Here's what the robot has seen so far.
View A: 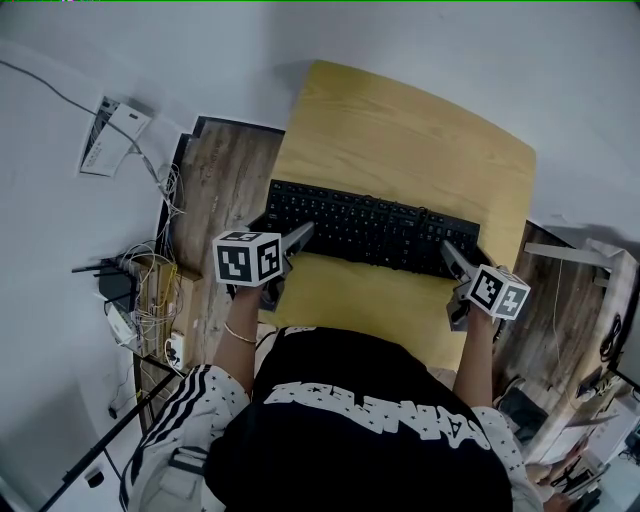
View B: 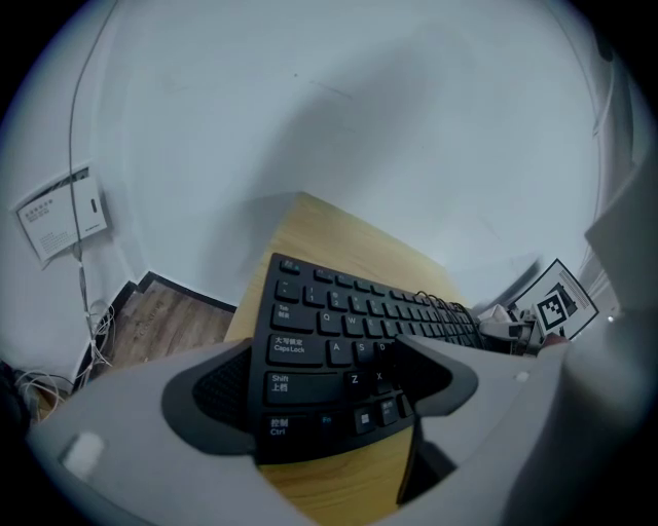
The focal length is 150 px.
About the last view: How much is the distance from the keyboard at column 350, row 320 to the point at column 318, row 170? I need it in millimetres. Approximately 331 millimeters
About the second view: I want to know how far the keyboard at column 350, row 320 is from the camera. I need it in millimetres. Approximately 113 millimeters
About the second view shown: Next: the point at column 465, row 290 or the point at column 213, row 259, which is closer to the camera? The point at column 213, row 259
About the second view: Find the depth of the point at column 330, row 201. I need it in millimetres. Approximately 373 millimeters
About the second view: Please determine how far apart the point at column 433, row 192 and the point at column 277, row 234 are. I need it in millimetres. Approximately 398 millimeters
